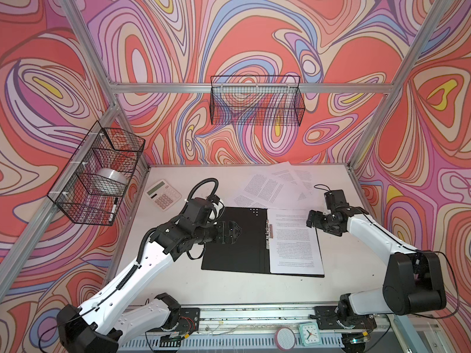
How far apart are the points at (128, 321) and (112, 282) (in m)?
0.145
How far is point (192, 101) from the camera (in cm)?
98.9
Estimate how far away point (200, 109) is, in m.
1.016
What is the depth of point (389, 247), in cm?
48.6
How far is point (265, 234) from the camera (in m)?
0.952
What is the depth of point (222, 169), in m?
1.273
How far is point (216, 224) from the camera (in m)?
0.653
